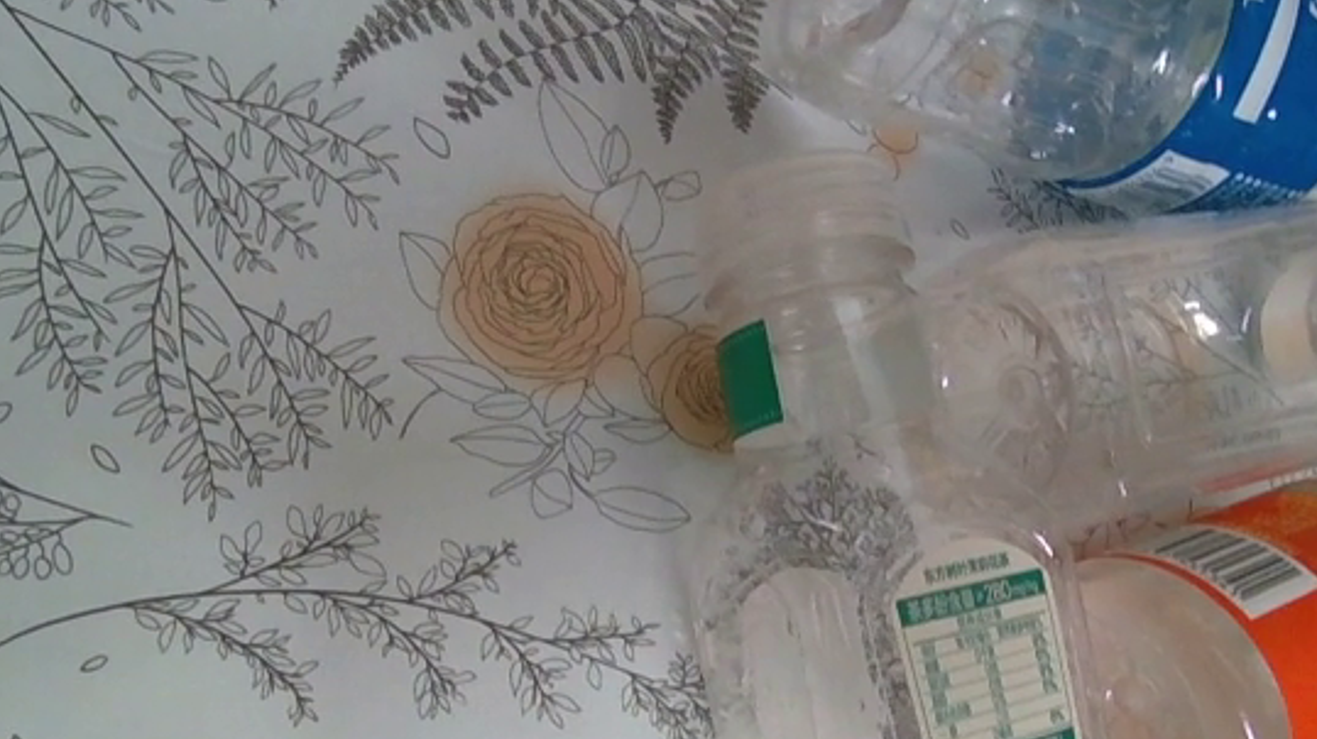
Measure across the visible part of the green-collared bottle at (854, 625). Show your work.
Physical size ≈ 7.3 cm
Edge pixels: (702, 654), (1070, 585)
Size in the image = √((1070 − 702)² + (654 − 585)²) = 374 px
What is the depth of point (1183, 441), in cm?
18.9
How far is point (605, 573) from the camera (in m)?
0.188
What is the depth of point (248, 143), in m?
0.174
